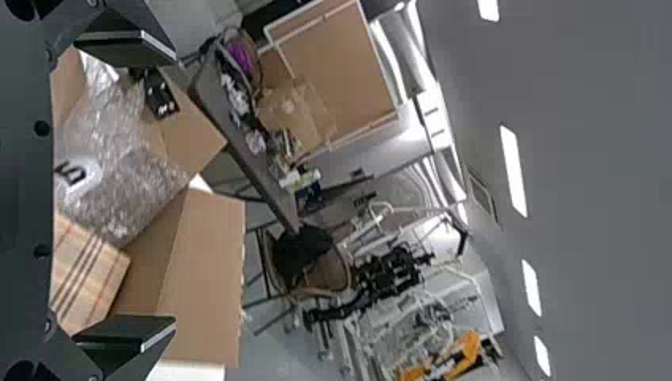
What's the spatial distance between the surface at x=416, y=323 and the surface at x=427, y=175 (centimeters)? 214.2 cm
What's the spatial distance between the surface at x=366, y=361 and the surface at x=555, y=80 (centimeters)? 376.3 cm
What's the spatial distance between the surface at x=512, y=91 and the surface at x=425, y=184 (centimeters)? 204.0 cm
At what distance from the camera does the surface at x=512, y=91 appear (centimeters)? 337.0 cm
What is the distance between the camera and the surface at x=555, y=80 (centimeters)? 265.2 cm
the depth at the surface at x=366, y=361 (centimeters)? 439.9 cm
